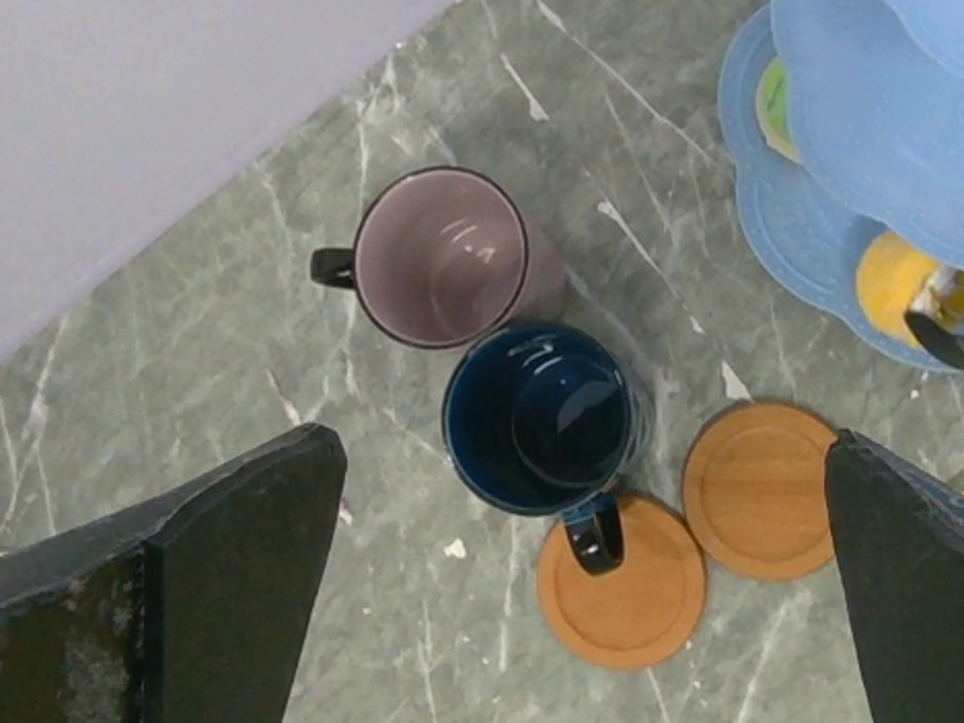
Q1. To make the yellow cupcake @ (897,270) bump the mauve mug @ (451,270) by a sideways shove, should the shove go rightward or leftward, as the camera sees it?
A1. leftward

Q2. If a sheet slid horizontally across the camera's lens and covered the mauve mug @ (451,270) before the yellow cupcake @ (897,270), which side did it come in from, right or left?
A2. left

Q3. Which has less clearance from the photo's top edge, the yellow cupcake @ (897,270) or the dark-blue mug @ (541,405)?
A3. the yellow cupcake

